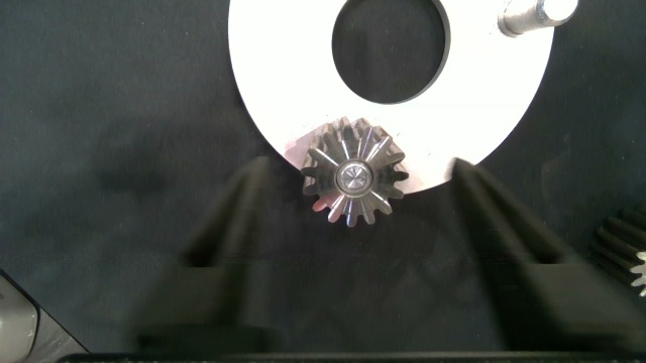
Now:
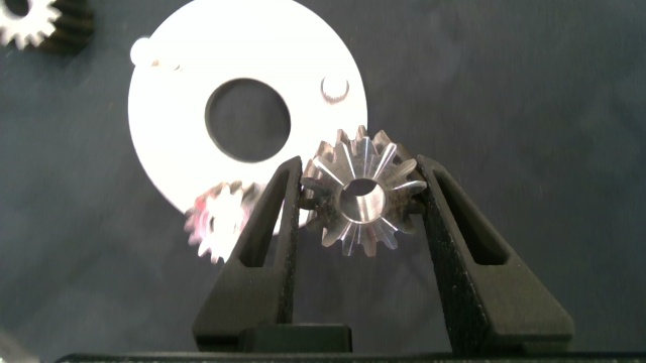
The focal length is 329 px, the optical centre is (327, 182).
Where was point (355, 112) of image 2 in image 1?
[534, 53]
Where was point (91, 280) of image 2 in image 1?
[132, 226]
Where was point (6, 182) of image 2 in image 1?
[33, 80]
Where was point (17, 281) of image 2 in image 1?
[35, 216]
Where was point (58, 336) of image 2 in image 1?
[81, 288]
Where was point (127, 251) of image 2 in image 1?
[187, 195]
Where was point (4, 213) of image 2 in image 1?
[26, 123]
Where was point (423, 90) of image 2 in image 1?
[620, 37]
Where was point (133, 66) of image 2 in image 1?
out of view
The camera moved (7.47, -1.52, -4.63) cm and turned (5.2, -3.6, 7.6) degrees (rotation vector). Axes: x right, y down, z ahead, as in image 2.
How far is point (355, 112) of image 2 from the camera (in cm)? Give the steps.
In image 1: (534, 53)
Lens distortion: small
Corrected for the turn = (534, 53) rotated by (-5.2, 3.6, -7.6) degrees = (539, 55)
Shift in x = 539 − 355 = 184 px
Pixels from centre = 539 − 327 = 212 px
Depth = (focal length × move right − pixels from centre × move ahead) ÷ shift = (329 × 7.47 − 212 × (-4.63)) ÷ 184 = (2457.63 − (-981.56)) ÷ 184 = 3439.19 ÷ 184 = 18.7 cm
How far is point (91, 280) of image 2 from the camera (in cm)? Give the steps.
In image 1: (132, 226)
Lens distortion: small
Corrected for the turn = (132, 226) rotated by (-5.2, 3.6, -7.6) degrees = (165, 279)
Shift in x = 165 − 91 = 74 px
Pixels from centre = 165 − 327 = -162 px
Depth = (focal length × move right − pixels from centre × move ahead) ÷ shift = (329 × 7.47 − (-162) × (-4.63)) ÷ 74 = (2457.63 − 750.06) ÷ 74 = 1707.57 ÷ 74 = 23.1 cm
